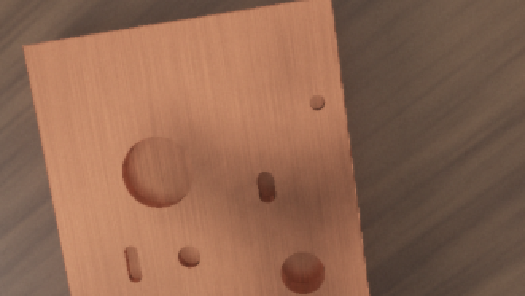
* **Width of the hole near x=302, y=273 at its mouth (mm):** 16 mm
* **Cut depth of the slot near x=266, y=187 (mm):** 10 mm
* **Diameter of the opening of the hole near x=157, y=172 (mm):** 26 mm
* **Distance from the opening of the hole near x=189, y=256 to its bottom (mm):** 5 mm
